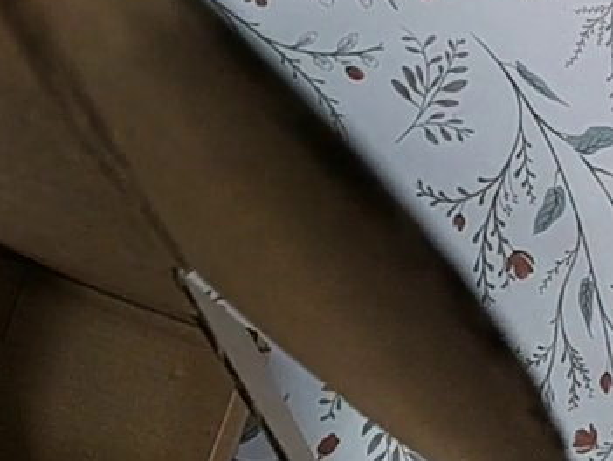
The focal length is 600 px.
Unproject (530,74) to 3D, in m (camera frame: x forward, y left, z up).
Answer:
(0.244, -0.099, 0.067)

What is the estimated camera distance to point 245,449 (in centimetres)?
21.7

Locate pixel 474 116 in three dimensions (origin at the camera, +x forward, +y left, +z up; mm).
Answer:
(240, -71, 47)

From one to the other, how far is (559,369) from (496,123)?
104mm

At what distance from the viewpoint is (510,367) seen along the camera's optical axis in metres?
0.222

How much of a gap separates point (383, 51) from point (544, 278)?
0.116m

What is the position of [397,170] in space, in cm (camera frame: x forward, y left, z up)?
(23.6, -3.6, 2.4)

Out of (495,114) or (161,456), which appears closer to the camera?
(161,456)

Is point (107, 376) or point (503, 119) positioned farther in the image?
point (503, 119)

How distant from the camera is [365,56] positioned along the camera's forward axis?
9.66 inches

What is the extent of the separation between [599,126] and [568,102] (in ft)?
0.059

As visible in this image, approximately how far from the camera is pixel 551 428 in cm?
21.7

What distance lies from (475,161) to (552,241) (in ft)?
0.150

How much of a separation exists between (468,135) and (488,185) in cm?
2.2

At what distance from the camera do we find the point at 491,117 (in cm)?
24.0

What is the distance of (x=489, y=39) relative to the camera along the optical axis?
247mm

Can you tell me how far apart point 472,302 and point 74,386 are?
0.160m

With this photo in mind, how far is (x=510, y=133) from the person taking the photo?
0.239 meters

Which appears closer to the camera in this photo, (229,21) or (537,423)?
(537,423)

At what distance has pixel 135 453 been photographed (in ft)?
0.703

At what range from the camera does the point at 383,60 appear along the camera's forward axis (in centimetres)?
24.5
